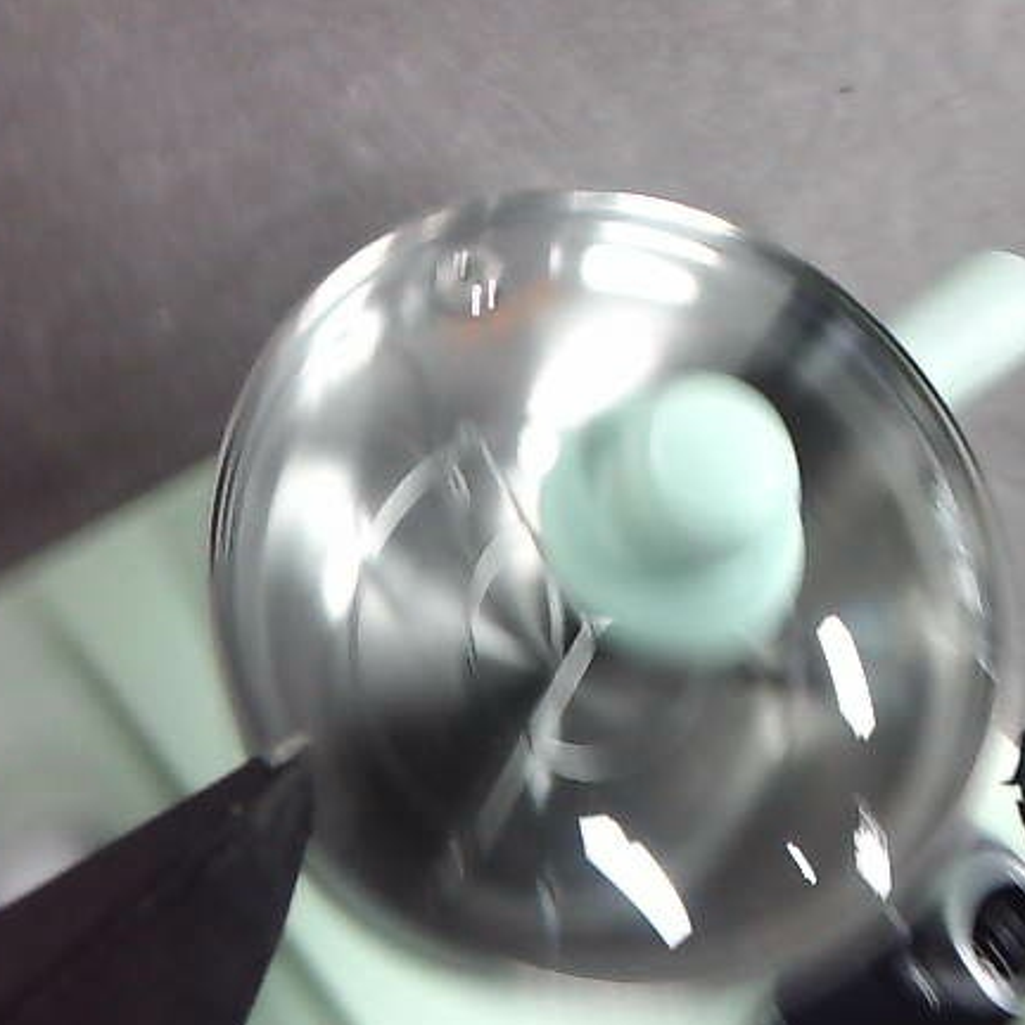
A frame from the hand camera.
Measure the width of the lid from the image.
0.149 meters
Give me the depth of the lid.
0.178 meters
